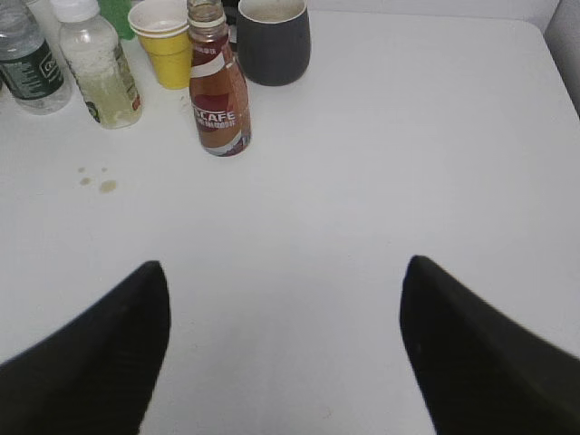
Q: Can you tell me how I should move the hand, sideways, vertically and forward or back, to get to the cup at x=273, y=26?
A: Looks like 0.7 cm to the left, 4.5 cm up and 41.1 cm forward.
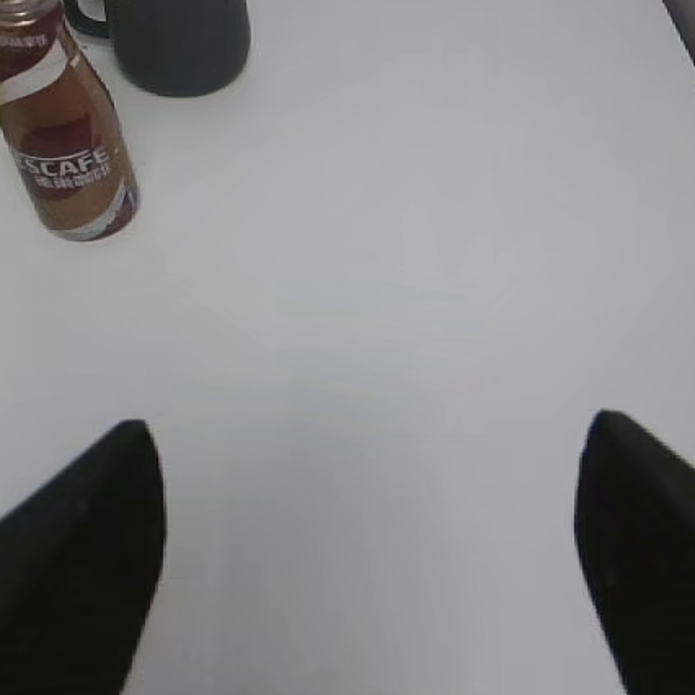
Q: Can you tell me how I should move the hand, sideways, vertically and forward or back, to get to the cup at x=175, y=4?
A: Looks like 10.9 cm to the left, 4.3 cm up and 40.5 cm forward.
